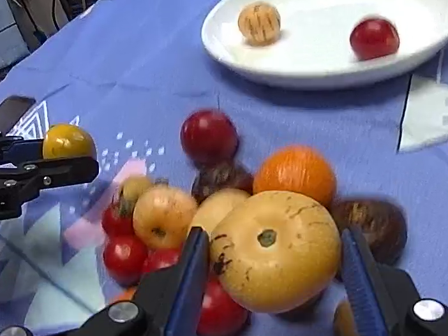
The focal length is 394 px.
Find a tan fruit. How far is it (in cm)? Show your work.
Position in the image: (277, 251)
Endpoints: (222, 285), (332, 218)
Size in the image = √((332 − 222)² + (285 − 218)²) = 129 px
Actual size ≈ 4.2 cm
Depth = focal length × actual size / size in the image = 394 × 4.2 / 129 = 12.8 cm
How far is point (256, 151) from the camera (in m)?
0.276
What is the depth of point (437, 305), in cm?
7.6
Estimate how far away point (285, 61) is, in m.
0.349
